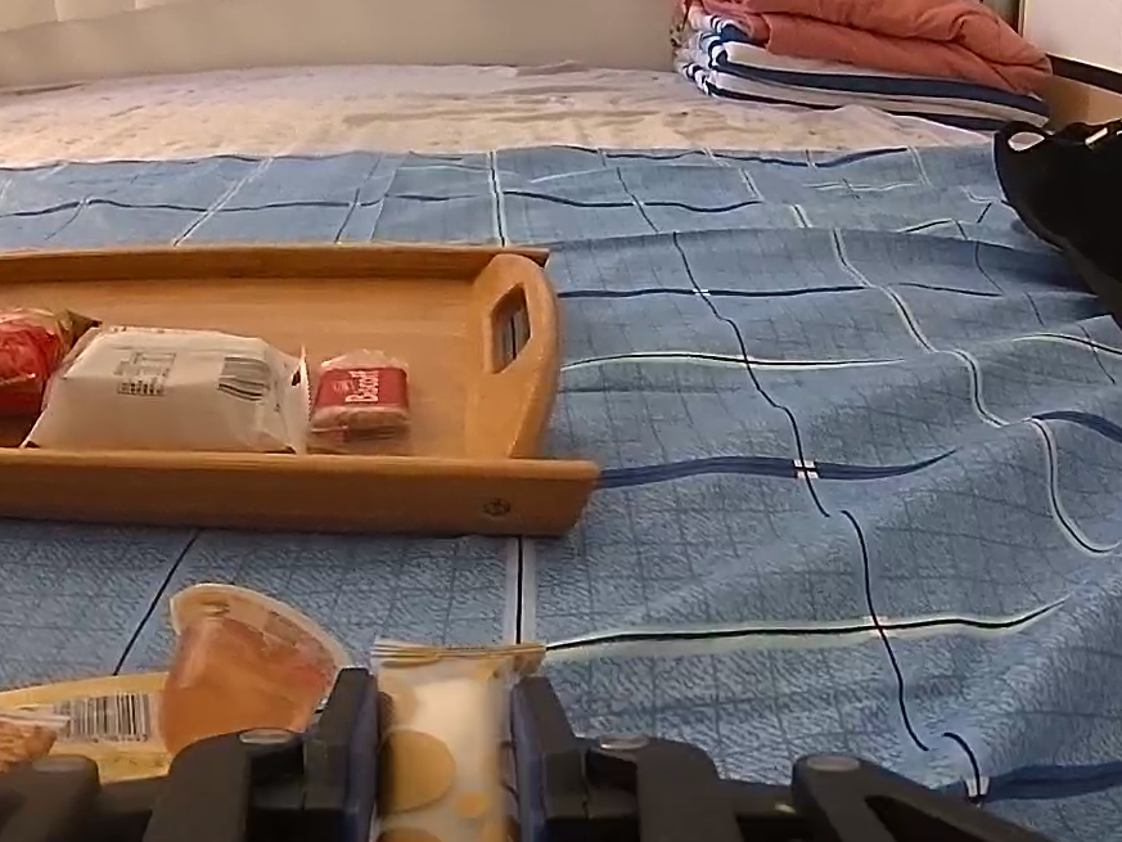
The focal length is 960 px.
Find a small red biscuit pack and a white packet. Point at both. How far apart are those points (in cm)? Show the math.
Small red biscuit pack: pixel (365, 396), depth ≈ 35.9 cm
White packet: pixel (167, 388), depth ≈ 32.9 cm
Gap in the image plane ≈ 6.8 cm
Depth gap = 35.9 - 32.9 = 3.0 cm
Distance = √(gap in the image plane² + depth gap²) = √(6.8² + 3.0²) = 7.4 cm
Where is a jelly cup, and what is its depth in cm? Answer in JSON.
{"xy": [237, 657], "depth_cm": 20.9}
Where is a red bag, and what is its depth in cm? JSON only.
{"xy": [0, 361], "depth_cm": 35.1}
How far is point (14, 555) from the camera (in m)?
0.295
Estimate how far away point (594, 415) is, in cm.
37.9
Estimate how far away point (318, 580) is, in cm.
28.6
